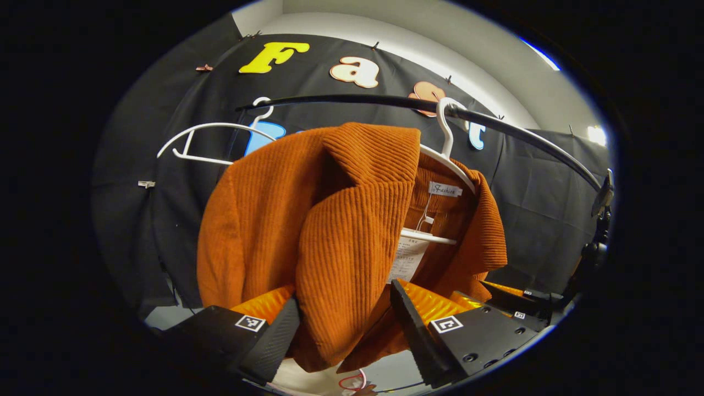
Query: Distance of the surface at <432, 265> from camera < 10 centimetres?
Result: no
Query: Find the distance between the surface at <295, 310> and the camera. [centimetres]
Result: It's about 9.6 centimetres away.
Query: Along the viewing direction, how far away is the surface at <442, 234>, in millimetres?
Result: Roughly 208 millimetres.
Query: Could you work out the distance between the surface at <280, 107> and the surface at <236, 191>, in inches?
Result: About 27.3 inches.
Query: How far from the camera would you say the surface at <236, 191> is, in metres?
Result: Estimated at 0.112 metres.
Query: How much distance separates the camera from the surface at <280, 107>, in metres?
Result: Depth: 0.603 metres.
